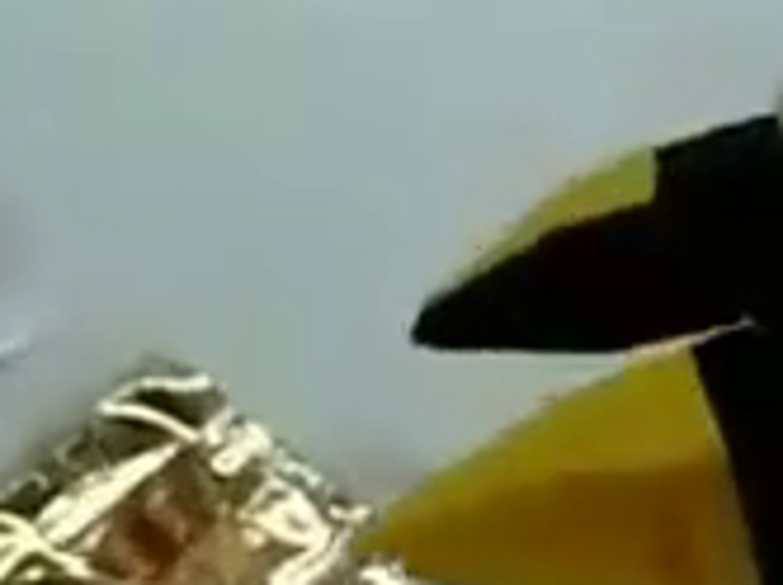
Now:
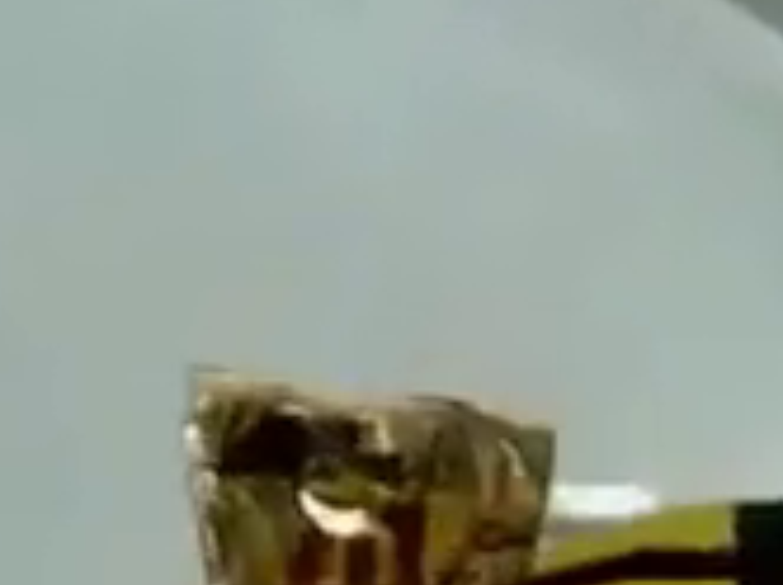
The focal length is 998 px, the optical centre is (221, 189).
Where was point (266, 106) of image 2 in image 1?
[602, 0]
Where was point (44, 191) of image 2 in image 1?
[481, 55]
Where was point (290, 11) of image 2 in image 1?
out of view
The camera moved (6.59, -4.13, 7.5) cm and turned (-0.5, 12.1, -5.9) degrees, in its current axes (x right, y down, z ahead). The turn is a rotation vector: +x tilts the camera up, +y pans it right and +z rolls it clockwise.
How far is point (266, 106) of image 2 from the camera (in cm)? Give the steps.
Same point in image 1: (602, 0)
Lens distortion: too large to triangulate
Depth by eye ≈ 33.7 cm
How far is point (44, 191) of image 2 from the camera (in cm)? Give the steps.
Same point in image 1: (481, 55)
Lens distortion: too large to triangulate
Depth by eye ≈ 25.0 cm
